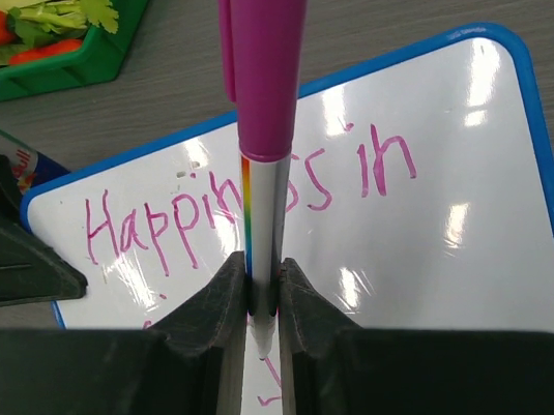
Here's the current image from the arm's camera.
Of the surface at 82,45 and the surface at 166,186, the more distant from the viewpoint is the surface at 82,45.
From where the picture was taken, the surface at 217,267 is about 223 mm away.
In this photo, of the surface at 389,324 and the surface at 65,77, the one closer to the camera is the surface at 389,324.
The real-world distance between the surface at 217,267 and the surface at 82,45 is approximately 398 mm.
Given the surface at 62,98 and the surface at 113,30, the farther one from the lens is the surface at 62,98.
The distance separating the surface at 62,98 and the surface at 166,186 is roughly 449 mm.
